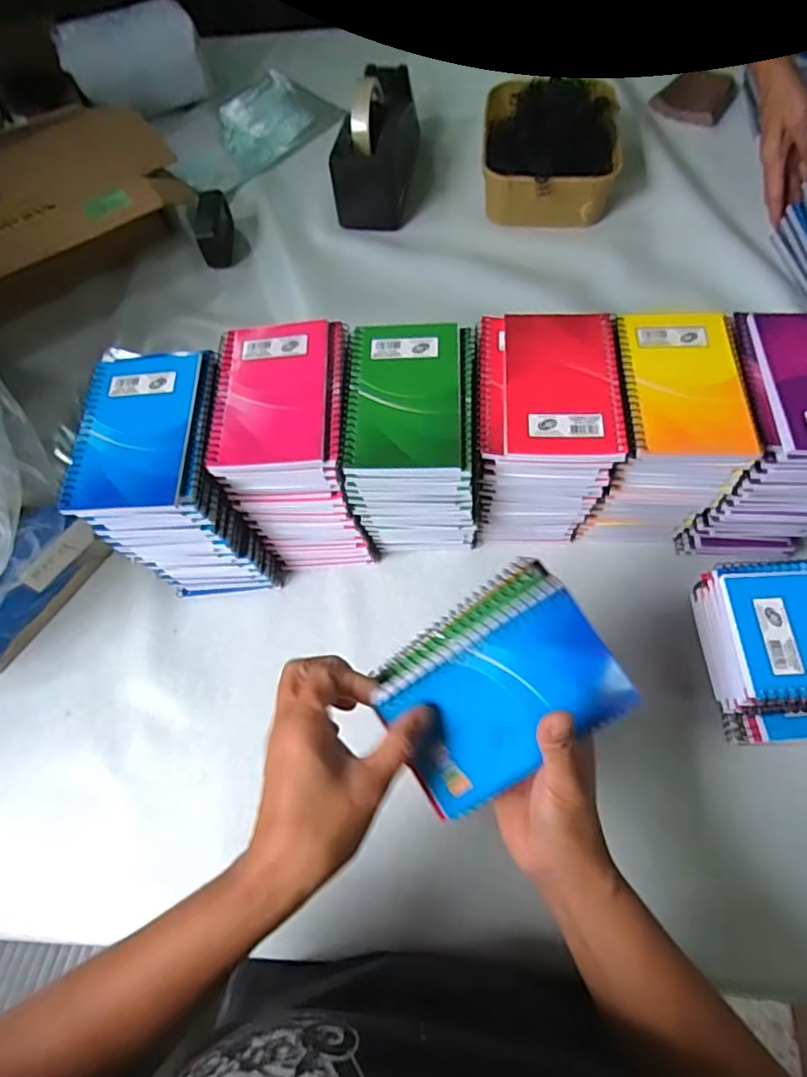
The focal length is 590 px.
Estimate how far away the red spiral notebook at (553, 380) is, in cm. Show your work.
Endpoints: (478, 388), (621, 389)
Physical size ~ 10.4 cm
Size in the image = sqrt((621 - 478)**2 + (389 - 388)**2) = 143 px
Distance from the camera = focal length * physical size / size in the image = 590 * 10.4 / 143 = 42.9 cm
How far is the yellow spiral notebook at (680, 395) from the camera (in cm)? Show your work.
Endpoints: (688, 313), (688, 456)
Physical size ~ 10.5 cm
Size in the image = 456 - 313 = 143 px
Distance from the camera = focal length * physical size / size in the image = 590 * 10.5 / 143 = 43.3 cm
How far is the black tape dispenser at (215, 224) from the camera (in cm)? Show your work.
Endpoints: (204, 191), (224, 269)
Physical size ~ 10.0 cm
Size in the image = sqrt((224 - 204)**2 + (269 - 191)**2) = 81 px
Distance from the camera = focal length * physical size / size in the image = 590 * 10.0 / 81 = 72.8 cm
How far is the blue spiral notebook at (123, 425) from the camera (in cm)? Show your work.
Endpoints: (145, 355), (116, 510)
Physical size ~ 11.4 cm
Size in the image = sqrt((145 - 116)**2 + (510 - 355)**2) = 158 px
Distance from the camera = focal length * physical size / size in the image = 590 * 11.4 / 158 = 42.6 cm
